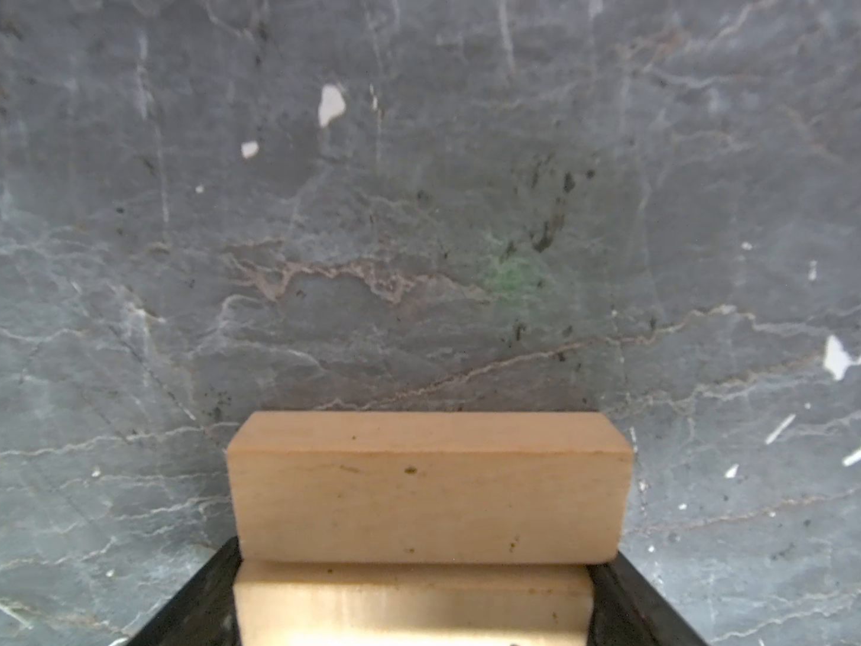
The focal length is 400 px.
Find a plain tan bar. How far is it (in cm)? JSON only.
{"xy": [411, 620], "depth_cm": 8.0}
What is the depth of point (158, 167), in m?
0.07
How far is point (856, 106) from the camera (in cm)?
7.0
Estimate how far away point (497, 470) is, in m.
0.07
